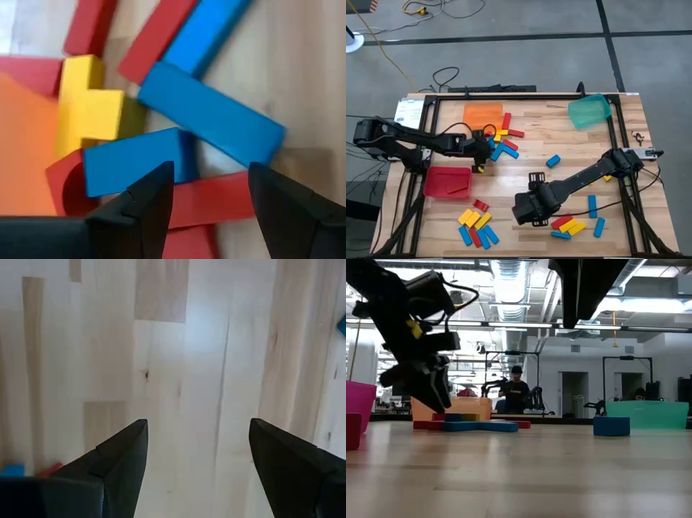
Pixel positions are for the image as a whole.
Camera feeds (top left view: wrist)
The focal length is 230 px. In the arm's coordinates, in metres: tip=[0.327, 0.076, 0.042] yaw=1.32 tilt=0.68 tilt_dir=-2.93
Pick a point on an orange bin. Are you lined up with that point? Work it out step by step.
Orange bin: at (2, 144)
Going straight down, the gripper lands at: (222, 175)
Error right in the image ≈ -0.118 m
Error up in the image ≈ 0.017 m
Image right, in the arm's axes = (cos(yaw), sin(yaw)) = (cos(1.32), sin(1.32)) = (0.248, 0.969)
Image up, in the arm's axes = (-sin(yaw), cos(yaw)) = (-0.969, 0.248)
Move = error right · image right + error up · image up = -0.118 · (0.248, 0.969) + 0.017 · (-0.969, 0.248) = (-0.046, -0.110) m
New position = tip + move = (0.327, 0.076) + (-0.046, -0.110) = (0.281, -0.034) m
Distance to move = √((-0.046)² + (-0.110)²) = 0.119 m
Lined up (within 0.02 m)? 0.119 ≥ 0.02, so no
